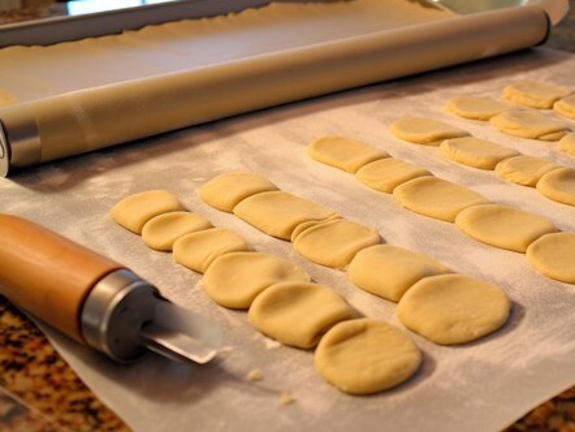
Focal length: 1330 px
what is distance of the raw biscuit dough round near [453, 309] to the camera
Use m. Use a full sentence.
In camera coordinates, the raw biscuit dough round near [453, 309] has a depth of 0.764 m.
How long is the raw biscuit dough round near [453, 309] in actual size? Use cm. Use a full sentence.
Measured along its longest side, the raw biscuit dough round near [453, 309] is about 6.6 cm.
